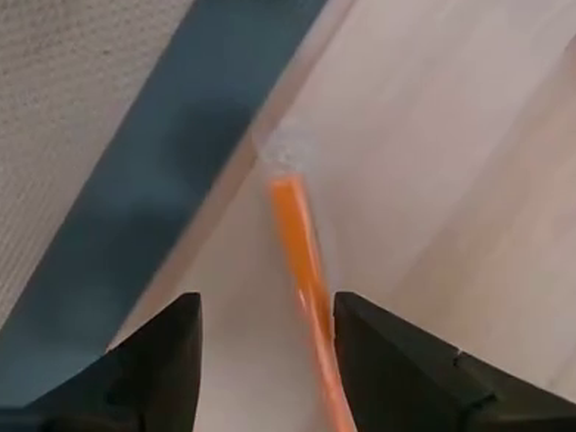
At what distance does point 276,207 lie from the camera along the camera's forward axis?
0.381 ft

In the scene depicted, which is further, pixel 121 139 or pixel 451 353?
pixel 121 139

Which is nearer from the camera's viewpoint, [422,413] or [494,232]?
[422,413]

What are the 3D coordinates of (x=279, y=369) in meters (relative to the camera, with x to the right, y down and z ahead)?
(-0.003, 0.040, 0.123)

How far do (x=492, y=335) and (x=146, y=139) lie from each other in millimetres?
102

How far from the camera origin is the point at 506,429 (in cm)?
5.3

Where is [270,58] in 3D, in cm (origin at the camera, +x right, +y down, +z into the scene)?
(-0.4, -3.6, 11.1)

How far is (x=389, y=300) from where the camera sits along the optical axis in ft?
0.409

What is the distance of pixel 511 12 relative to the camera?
0.119 metres

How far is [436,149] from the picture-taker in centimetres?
12.1

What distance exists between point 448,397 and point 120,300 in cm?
8.0

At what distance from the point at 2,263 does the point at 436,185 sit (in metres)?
0.108

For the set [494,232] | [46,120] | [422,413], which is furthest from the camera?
[494,232]

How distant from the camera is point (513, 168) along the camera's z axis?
0.409ft

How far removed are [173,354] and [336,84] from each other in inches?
2.87

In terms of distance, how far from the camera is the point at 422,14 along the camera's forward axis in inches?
4.55

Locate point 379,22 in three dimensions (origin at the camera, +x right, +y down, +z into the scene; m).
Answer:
(0.020, -0.044, 0.114)

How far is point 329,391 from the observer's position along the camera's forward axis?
12.6cm

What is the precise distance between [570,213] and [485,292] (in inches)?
1.13

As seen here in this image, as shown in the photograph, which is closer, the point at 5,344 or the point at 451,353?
the point at 451,353

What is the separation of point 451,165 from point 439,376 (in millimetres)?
66

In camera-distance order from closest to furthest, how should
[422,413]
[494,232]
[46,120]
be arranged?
[422,413] → [46,120] → [494,232]

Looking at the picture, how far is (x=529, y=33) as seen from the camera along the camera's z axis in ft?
0.394
